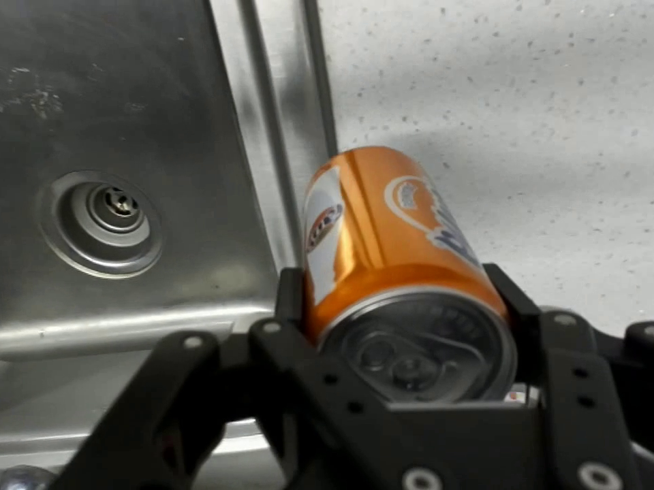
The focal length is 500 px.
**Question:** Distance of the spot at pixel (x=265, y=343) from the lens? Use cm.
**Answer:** That's 11.4cm.

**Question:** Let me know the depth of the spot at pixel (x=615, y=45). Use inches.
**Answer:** 9.8in.

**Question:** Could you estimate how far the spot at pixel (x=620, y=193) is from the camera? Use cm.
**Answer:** 29.4cm from the camera.

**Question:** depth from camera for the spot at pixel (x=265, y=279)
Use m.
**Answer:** Roughly 0.477m from the viewpoint.

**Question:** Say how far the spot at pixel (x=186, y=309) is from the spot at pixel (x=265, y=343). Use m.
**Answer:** It comes to 0.407m.

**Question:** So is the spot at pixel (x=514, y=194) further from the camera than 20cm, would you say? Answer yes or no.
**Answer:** yes

